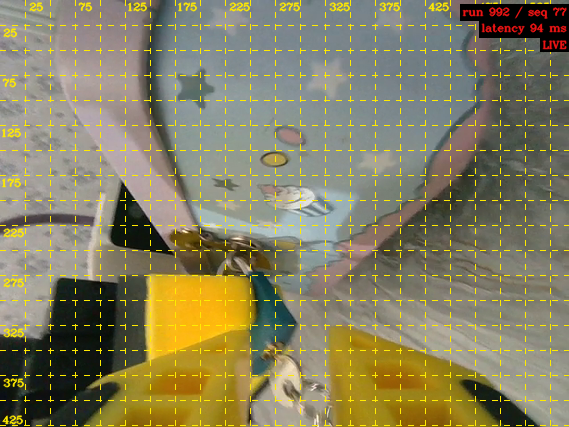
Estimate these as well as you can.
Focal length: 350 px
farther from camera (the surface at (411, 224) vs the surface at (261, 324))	the surface at (411, 224)
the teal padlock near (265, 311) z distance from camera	10.8 cm
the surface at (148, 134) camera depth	7.2 cm
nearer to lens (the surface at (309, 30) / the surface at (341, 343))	the surface at (309, 30)
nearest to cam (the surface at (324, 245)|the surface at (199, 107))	the surface at (199, 107)
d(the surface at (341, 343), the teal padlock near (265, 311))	3.4 cm
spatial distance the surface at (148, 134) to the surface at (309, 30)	3.8 cm
